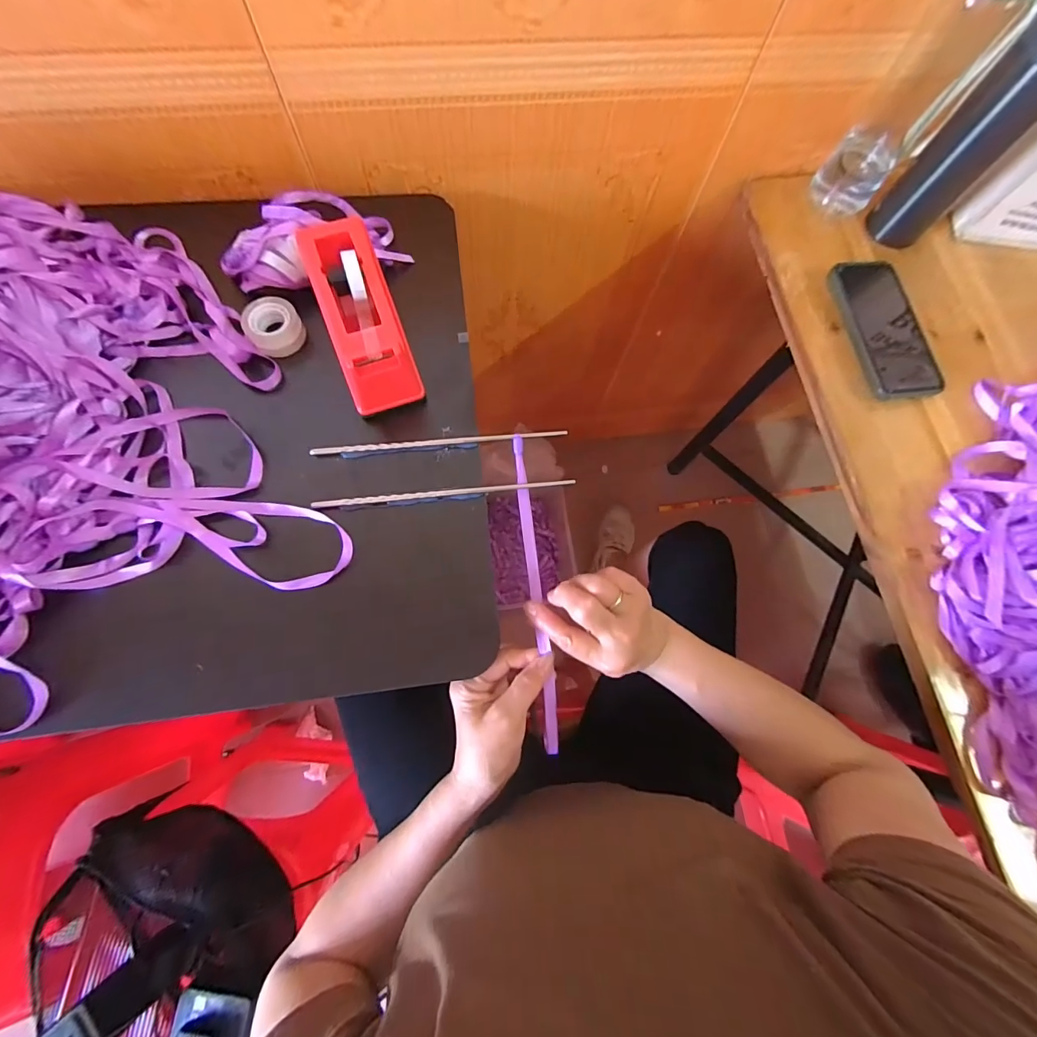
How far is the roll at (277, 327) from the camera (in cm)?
40.6
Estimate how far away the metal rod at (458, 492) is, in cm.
38.1
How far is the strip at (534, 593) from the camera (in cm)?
38.2
